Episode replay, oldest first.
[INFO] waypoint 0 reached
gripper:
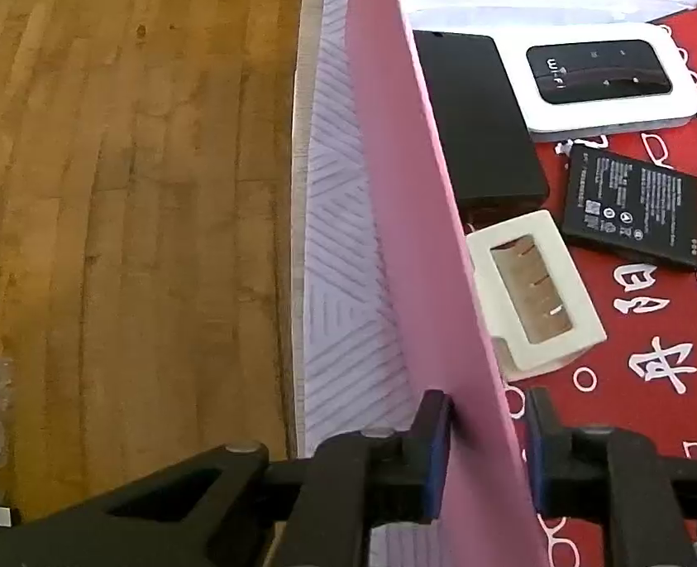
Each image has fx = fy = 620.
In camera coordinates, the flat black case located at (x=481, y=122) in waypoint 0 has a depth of 9.4in.
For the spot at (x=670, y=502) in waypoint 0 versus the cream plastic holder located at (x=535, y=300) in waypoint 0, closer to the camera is the spot at (x=670, y=502) in waypoint 0.
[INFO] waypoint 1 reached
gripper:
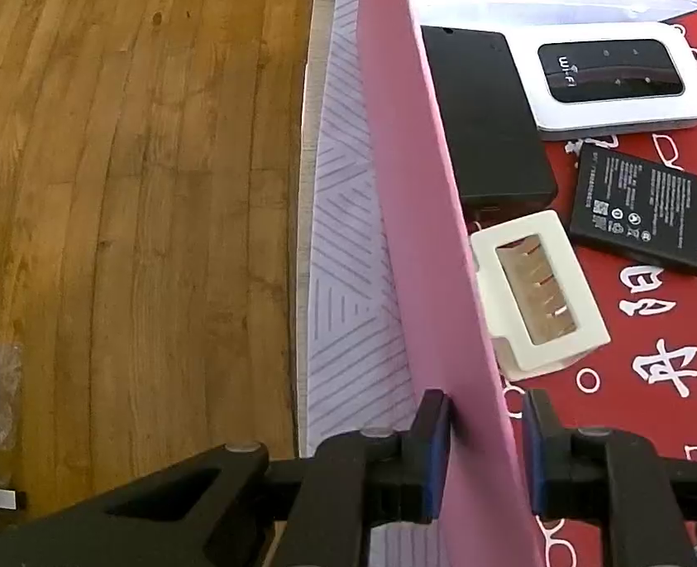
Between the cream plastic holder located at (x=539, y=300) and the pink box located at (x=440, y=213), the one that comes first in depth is the pink box.
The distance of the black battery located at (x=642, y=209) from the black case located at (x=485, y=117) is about 3.0in.
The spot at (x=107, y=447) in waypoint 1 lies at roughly 35.4in from the camera.
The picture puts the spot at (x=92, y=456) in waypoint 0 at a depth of 35.0in.
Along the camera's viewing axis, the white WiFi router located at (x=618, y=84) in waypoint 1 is 10.0in out.
